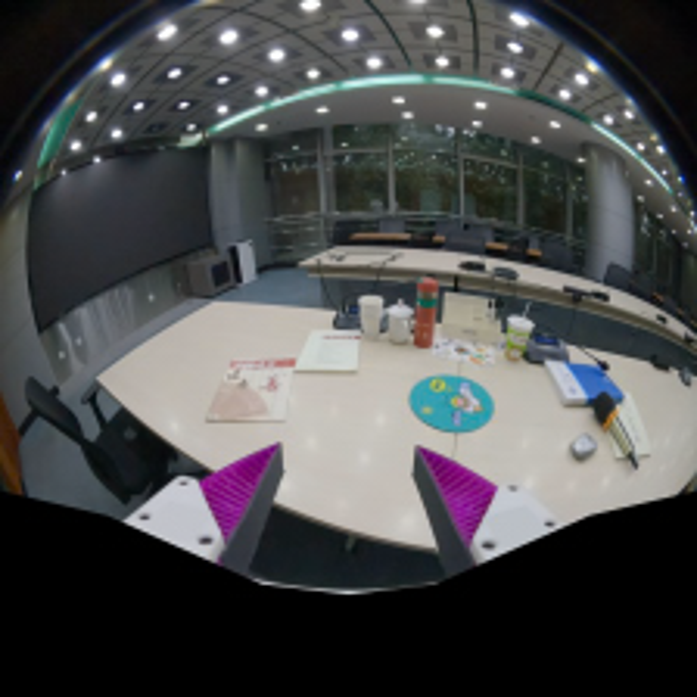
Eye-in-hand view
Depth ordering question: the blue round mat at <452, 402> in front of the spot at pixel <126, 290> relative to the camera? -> yes
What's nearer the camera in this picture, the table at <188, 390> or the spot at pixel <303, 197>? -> the table at <188, 390>
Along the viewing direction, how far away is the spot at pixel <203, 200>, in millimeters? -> 3798 millimeters
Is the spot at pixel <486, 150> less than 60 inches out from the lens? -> no
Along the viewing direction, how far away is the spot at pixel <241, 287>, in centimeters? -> 428.9 centimeters
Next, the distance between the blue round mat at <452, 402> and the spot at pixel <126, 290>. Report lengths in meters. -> 4.242 meters
